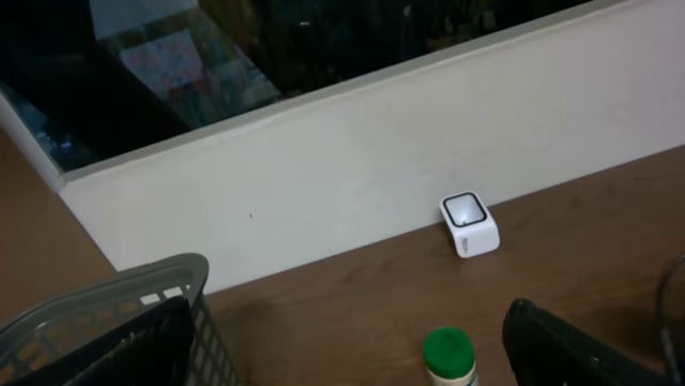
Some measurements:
1. How far into the scene is the surface at [576, 184], counting from the camera? Measure in m.
Estimated at 0.806 m.
2. Estimate how far from the lens the surface at [62, 181] is. Measure in m.
Roughly 0.714 m.
3. Say which is nearer to the lens: the surface at [163, 333] or the surface at [94, 21].
The surface at [163, 333] is nearer the lens.
